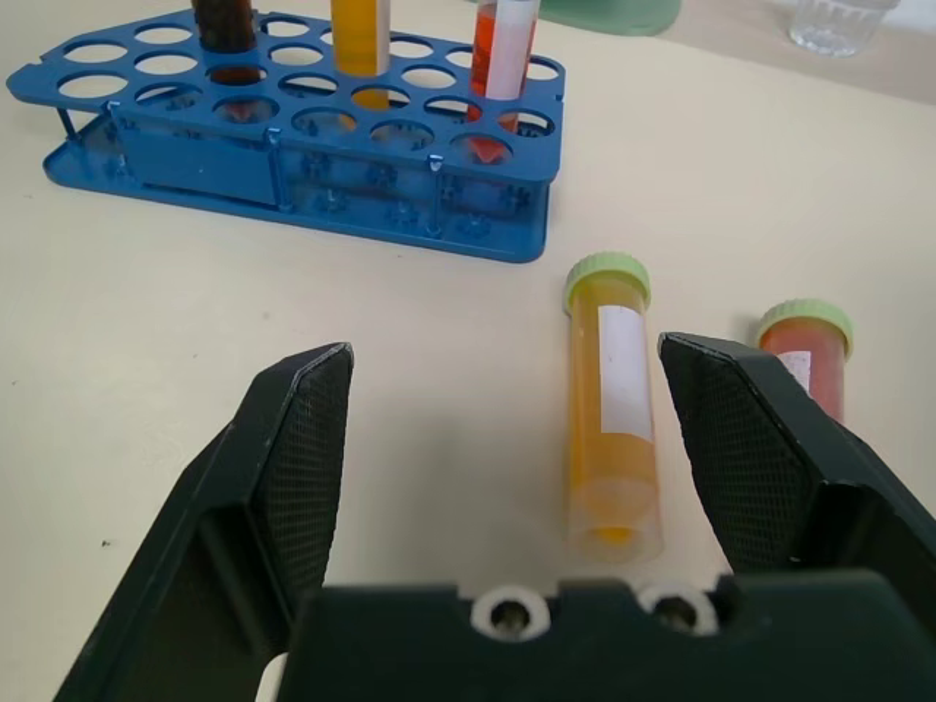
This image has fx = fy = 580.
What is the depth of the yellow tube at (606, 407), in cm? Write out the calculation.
Real span ≈ 2.7 cm
Edges: (570, 409), (649, 405)
Span in the image = sqrt((649 - 570)^2 + (409 - 405)^2) = 79 px
Distance from the camera = focal length * real span / span in the image = 580 * 2.7 / 79 = 19.8 cm
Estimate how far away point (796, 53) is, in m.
0.490
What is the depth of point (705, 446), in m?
0.088
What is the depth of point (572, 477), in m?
0.190
